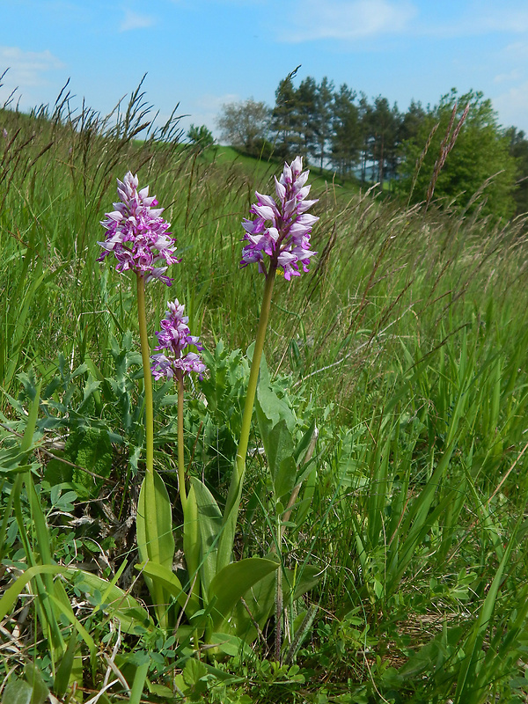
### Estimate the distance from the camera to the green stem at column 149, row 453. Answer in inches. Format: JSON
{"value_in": 17.2}

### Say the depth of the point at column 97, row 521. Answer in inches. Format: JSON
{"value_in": 19.8}

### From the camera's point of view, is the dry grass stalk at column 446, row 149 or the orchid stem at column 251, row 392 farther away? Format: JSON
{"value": "dry grass stalk"}

